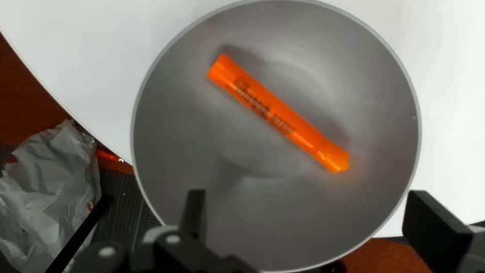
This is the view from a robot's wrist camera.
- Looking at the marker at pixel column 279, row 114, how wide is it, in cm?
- about 1.9cm
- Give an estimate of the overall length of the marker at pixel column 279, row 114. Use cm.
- about 12.4cm
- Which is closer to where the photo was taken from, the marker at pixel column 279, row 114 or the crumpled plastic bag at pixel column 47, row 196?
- the marker
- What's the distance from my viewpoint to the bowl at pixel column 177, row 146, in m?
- about 0.251m
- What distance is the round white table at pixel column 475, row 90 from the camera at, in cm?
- about 27.4cm
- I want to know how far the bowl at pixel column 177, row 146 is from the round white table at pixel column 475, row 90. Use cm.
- about 22.2cm
